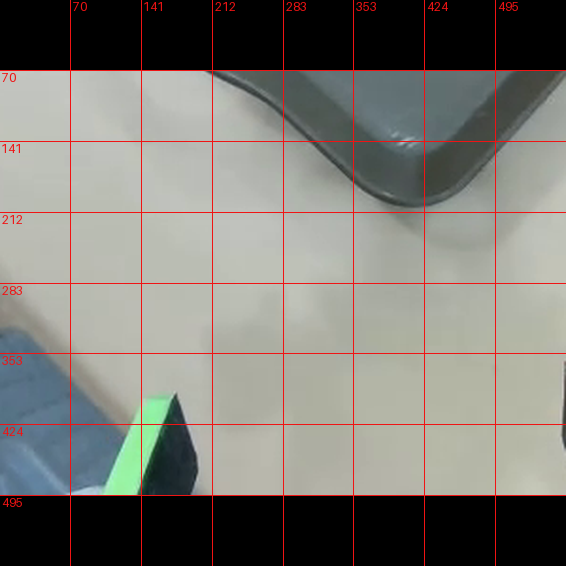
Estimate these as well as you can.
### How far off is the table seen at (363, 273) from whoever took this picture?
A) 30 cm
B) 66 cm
A) 30 cm

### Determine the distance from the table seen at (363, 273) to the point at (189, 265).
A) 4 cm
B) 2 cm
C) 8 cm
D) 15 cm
C) 8 cm

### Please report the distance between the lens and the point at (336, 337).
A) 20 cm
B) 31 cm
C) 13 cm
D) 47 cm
B) 31 cm

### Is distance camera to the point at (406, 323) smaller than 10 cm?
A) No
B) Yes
A) No

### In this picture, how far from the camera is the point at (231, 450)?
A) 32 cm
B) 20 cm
A) 32 cm

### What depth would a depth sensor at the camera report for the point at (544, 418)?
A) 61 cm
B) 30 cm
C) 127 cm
B) 30 cm

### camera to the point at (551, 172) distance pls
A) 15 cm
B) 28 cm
B) 28 cm

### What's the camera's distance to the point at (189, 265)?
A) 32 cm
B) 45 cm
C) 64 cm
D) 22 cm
A) 32 cm

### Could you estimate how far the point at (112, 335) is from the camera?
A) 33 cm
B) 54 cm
A) 33 cm

